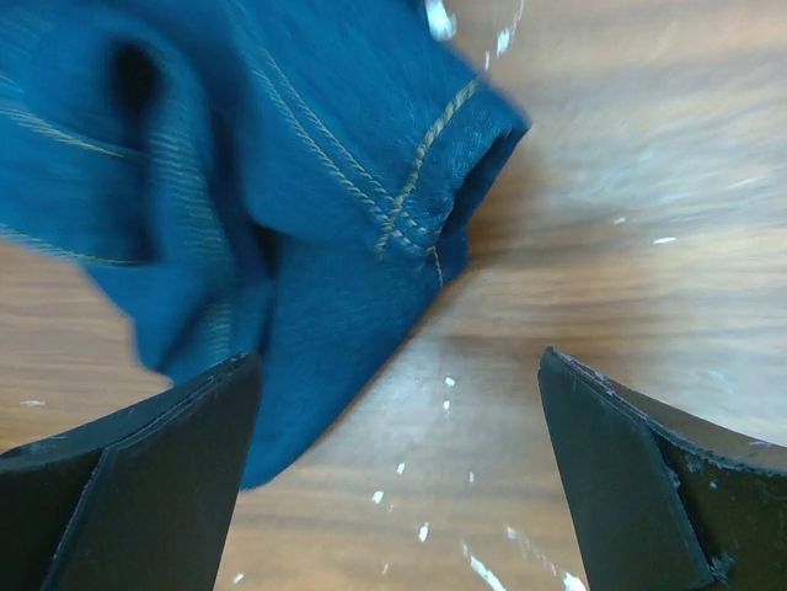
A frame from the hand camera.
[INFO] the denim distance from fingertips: 7.0 cm
